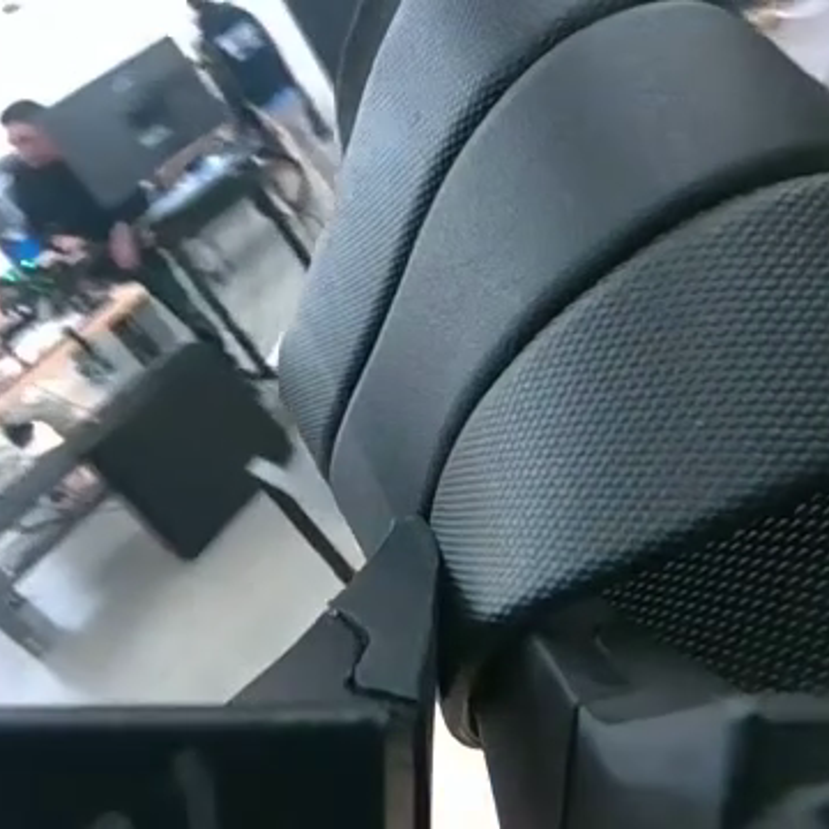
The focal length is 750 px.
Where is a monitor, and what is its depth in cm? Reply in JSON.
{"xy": [143, 111], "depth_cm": 296.9}
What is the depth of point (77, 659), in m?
2.622
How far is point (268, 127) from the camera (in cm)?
310.7
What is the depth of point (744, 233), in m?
0.082
